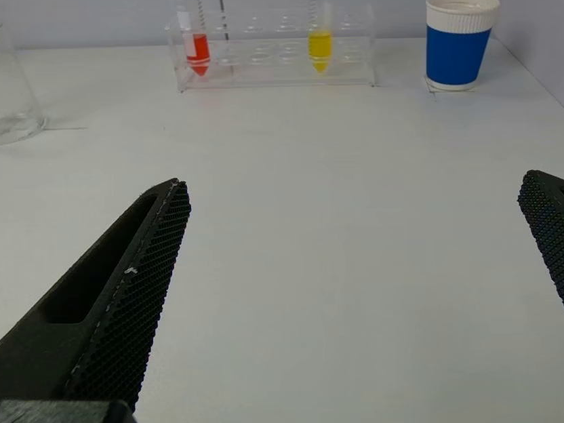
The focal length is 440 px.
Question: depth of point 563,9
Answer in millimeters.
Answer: 436 mm

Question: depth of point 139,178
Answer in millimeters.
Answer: 399 mm

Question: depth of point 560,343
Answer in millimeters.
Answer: 230 mm

